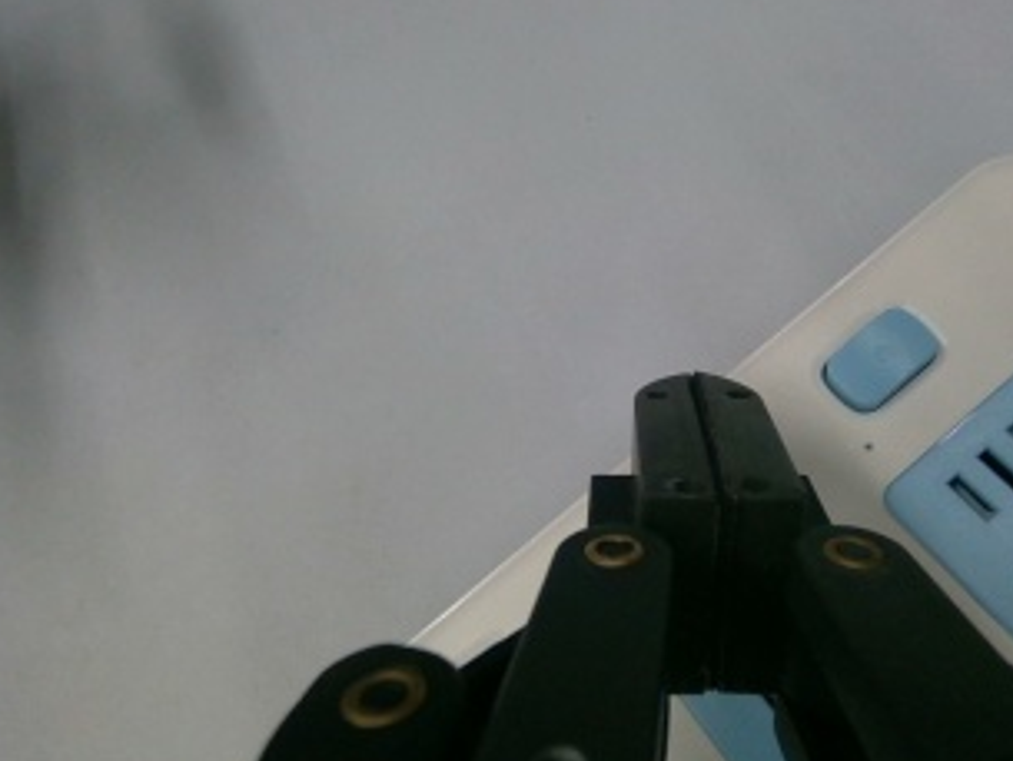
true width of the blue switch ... 1.1 cm
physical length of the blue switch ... 1.8 cm
